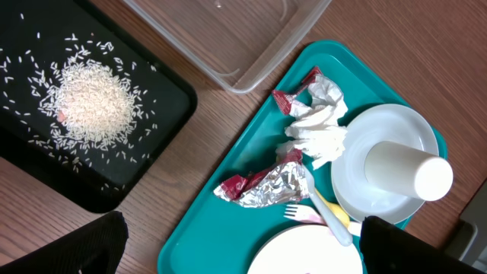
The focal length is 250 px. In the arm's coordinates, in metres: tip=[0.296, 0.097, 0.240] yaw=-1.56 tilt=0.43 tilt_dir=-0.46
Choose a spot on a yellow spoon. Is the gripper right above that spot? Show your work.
Yellow spoon: pixel (335, 208)
Going straight down, the gripper lands at: (206, 148)
Error right in the picture ≈ 0.186 m
Error up in the picture ≈ -0.089 m
Picture right, in the arm's axes = (cos(yaw), sin(yaw)) = (cos(-1.56), sin(-1.56)) = (0.011, -1.000)
Picture up, in the arm's axes = (-sin(yaw), cos(yaw)) = (1.000, 0.011)
Move = error right * picture right + error up * picture up = 0.186 * (0.011, -1.000) + (-0.089) * (1.000, 0.011) = (-0.087, -0.187) m
Target = tip + move = (0.296, 0.097) + (-0.087, -0.187) = (0.209, -0.090) m
Distance to move = sqrt((-0.087)^2 + (-0.187)^2) = 0.206 m
Lined up (within 0.02 m)? 0.206 >= 0.02, so no
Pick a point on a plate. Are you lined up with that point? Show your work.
Plate: pixel (389, 122)
Going straight down, the gripper lands at: (206, 148)
Error right in the picture ≈ 0.277 m
Error up in the picture ≈ 0.039 m
Picture right, in the arm's axes = (cos(yaw), sin(yaw)) = (cos(-1.56), sin(-1.56)) = (0.011, -1.000)
Picture up, in the arm's axes = (-sin(yaw), cos(yaw)) = (1.000, 0.011)
Move = error right * picture right + error up * picture up = 0.277 * (0.011, -1.000) + 0.039 * (1.000, 0.011) = (0.042, -0.277) m
Target = tip + move = (0.296, 0.097) + (0.042, -0.277) = (0.338, -0.180) m
Distance to move = sqrt(0.042^2 + (-0.277)^2) = 0.280 m
Lined up (within 0.02 m)? 0.280 >= 0.02, so no
